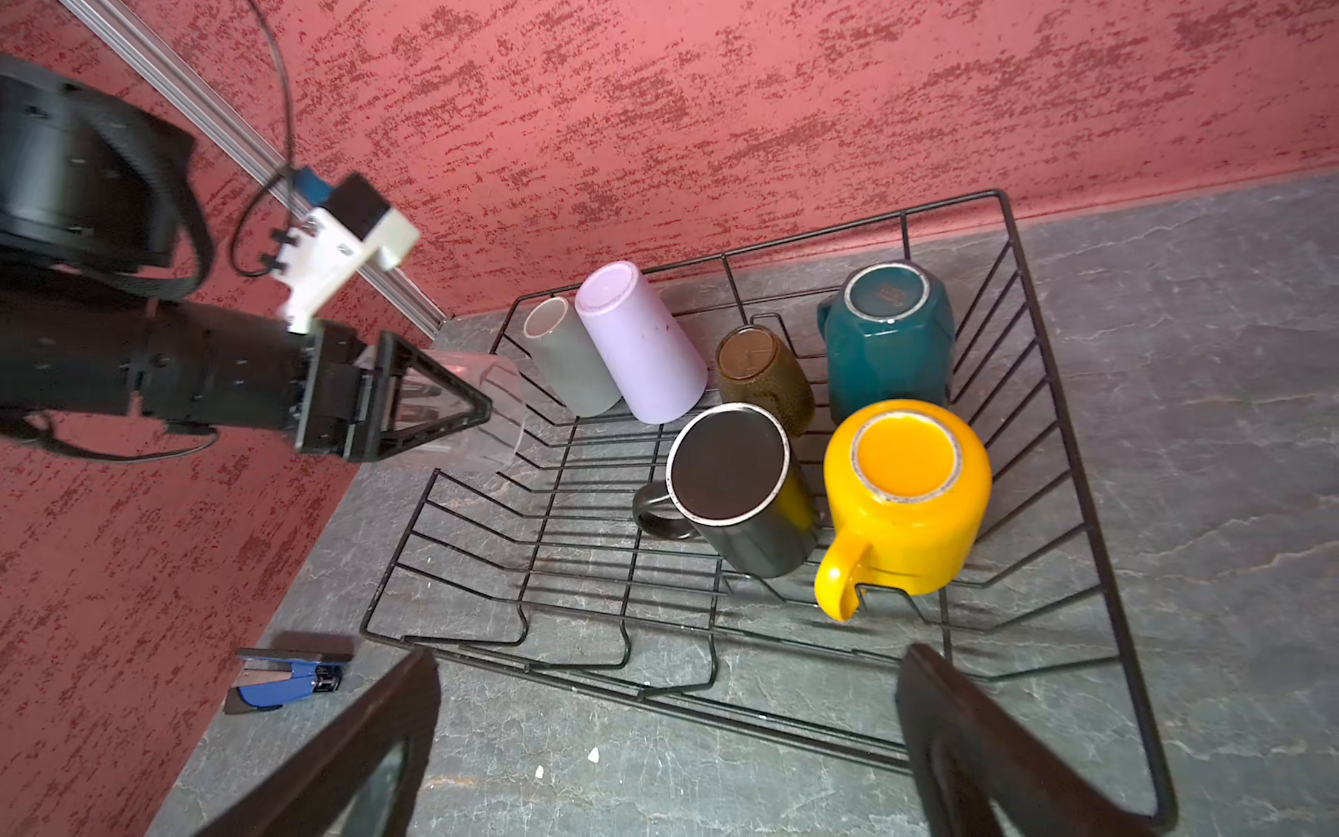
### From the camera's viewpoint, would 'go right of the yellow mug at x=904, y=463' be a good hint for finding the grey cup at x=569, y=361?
no

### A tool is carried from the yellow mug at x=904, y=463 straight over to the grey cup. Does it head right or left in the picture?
left

